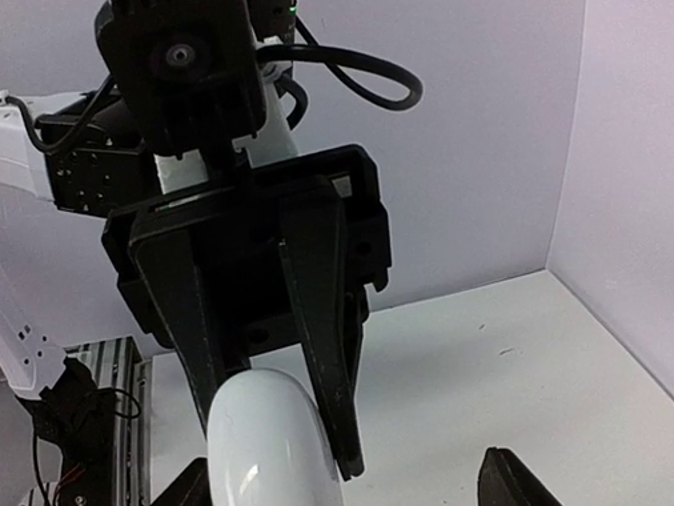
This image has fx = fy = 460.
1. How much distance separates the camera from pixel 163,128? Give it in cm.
11.1
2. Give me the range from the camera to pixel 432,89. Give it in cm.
57.9
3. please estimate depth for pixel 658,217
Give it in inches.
20.7
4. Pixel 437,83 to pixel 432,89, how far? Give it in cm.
1.2
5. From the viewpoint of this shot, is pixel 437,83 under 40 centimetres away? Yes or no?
no
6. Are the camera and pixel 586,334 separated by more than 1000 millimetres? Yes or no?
no
